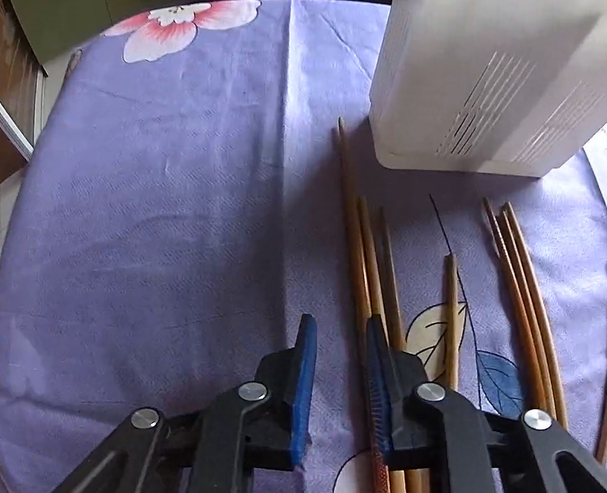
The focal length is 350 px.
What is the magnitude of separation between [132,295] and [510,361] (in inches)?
7.99

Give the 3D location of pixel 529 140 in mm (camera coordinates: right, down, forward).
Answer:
(127, -61, 161)

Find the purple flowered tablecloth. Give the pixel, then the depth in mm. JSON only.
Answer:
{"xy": [161, 187], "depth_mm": 188}

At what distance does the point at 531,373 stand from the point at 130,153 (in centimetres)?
27.1

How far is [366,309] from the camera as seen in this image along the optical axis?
6.42 inches

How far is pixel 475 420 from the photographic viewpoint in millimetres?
64

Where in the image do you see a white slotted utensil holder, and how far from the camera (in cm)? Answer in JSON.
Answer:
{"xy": [501, 57], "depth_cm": 11.0}

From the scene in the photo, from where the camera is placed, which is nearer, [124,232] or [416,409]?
[416,409]

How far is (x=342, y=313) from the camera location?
166 millimetres

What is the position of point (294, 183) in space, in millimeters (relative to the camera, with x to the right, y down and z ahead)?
(-5, -35, 192)

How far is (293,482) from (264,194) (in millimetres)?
148

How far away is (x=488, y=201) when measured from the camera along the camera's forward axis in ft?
0.632

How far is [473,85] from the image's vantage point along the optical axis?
0.421ft

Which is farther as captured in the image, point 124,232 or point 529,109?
point 124,232

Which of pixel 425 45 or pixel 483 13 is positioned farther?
pixel 425 45

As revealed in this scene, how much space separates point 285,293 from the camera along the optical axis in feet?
0.552

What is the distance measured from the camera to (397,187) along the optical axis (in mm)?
194

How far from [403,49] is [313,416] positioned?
167 millimetres

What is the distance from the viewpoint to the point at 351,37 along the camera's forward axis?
248 millimetres
